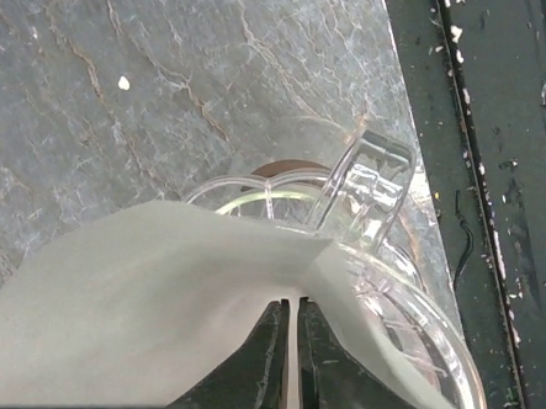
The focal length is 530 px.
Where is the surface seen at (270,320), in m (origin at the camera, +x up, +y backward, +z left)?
(-0.026, -0.118, 0.000)

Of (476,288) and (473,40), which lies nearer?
(473,40)

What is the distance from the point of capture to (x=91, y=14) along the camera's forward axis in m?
0.302

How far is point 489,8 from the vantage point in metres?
0.275

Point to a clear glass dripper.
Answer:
(422, 315)

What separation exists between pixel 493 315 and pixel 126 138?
0.250 metres

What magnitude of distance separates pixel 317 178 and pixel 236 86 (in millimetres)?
68

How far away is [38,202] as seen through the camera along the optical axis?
338mm

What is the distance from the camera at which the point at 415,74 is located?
290 mm

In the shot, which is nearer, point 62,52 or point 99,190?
point 62,52

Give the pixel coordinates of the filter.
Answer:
(127, 315)

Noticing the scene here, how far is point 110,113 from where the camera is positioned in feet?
1.039

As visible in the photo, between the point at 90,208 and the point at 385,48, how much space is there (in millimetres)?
199

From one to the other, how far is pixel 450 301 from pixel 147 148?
20.7 centimetres

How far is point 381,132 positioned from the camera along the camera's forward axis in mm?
300

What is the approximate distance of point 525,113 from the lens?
0.940ft

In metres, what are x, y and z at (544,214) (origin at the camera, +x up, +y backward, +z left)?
(-0.006, -0.300, -0.157)

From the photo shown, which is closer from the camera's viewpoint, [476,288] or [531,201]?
[531,201]

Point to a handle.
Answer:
[372, 171]

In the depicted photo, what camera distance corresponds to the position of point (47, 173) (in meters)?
0.332
